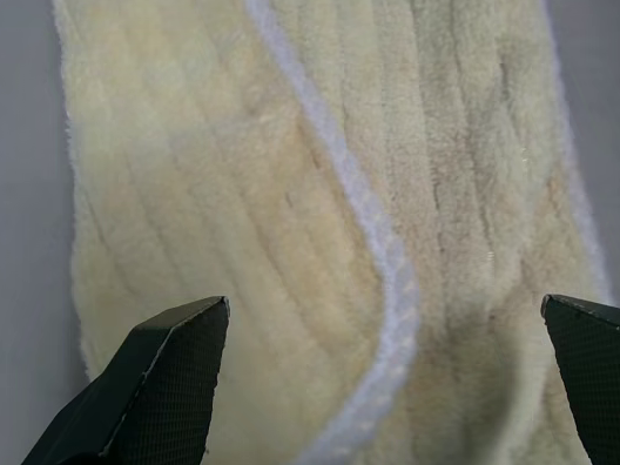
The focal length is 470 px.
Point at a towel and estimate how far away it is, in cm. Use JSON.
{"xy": [233, 110], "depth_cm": 13.7}
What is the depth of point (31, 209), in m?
0.140
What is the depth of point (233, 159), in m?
0.134
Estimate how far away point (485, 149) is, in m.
0.129
